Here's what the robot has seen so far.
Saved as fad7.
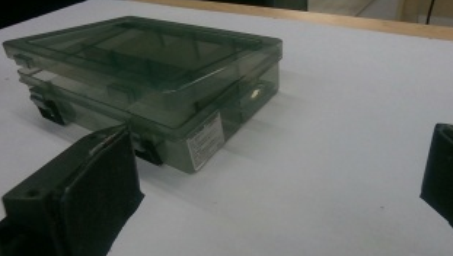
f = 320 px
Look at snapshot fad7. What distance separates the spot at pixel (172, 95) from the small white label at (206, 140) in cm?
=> 4.0 cm
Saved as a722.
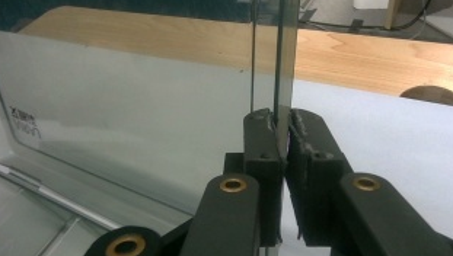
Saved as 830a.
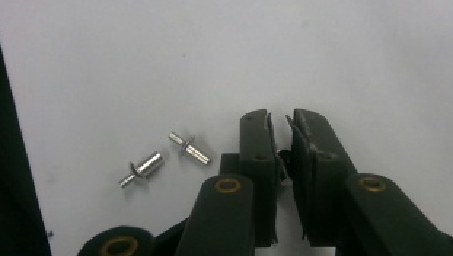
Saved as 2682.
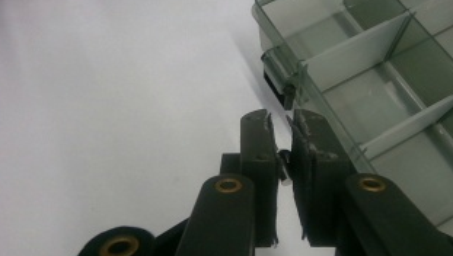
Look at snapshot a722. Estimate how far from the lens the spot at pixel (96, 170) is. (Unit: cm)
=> 18.8 cm
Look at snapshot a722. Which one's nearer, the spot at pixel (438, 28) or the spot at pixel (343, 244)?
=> The spot at pixel (343, 244)
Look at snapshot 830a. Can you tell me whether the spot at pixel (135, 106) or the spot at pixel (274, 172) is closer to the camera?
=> The spot at pixel (274, 172)
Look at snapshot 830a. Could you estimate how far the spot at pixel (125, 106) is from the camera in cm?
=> 12.8 cm
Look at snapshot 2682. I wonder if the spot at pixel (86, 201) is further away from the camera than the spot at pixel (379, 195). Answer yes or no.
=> Yes
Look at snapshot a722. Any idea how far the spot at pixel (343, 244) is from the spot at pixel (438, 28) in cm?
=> 158.3 cm
